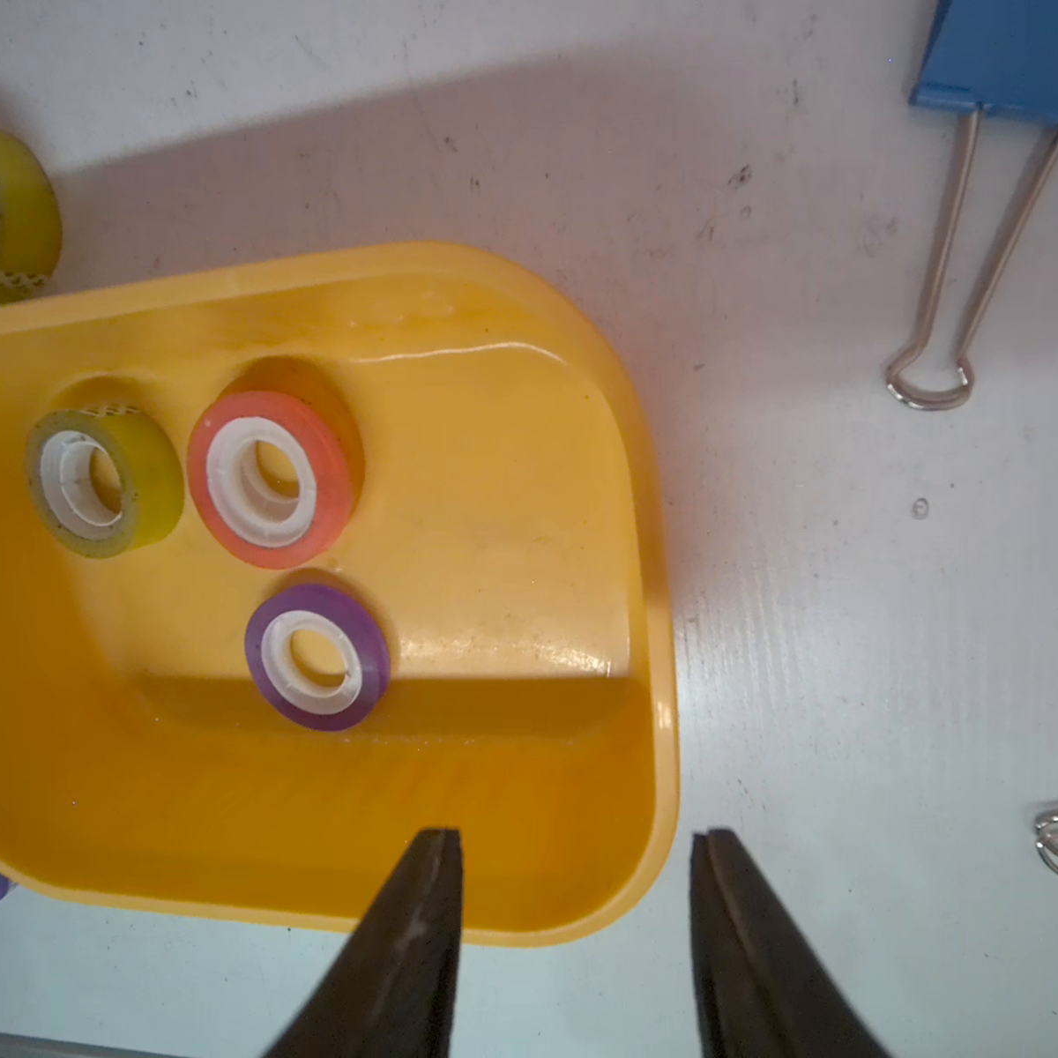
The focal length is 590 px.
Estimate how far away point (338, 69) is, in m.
0.174
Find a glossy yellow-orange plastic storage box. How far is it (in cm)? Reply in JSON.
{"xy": [95, 743], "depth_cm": 23.3}
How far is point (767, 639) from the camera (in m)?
0.195
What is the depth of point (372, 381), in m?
0.196
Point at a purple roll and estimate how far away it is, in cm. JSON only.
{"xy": [312, 607], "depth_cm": 21.3}
